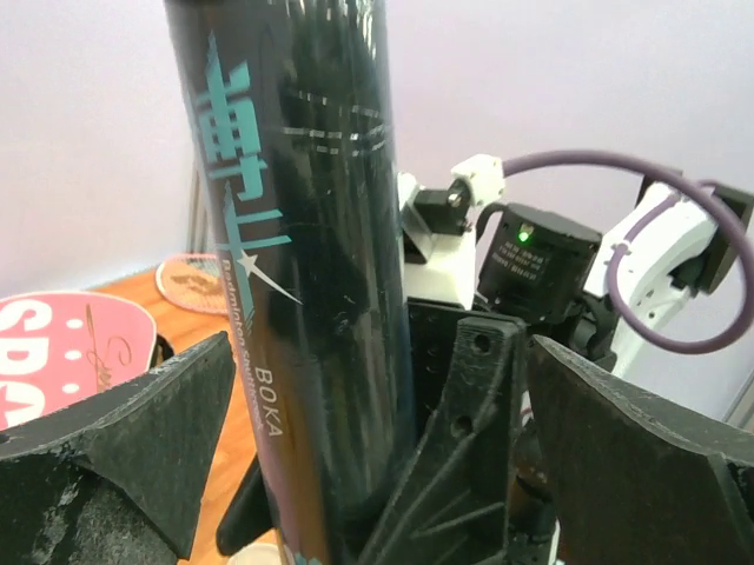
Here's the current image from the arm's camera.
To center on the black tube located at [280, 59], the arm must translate left.
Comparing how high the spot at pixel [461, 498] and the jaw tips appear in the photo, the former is lower.
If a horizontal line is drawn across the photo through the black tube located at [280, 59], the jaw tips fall below it.
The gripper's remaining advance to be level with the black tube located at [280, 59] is 4.7 centimeters.
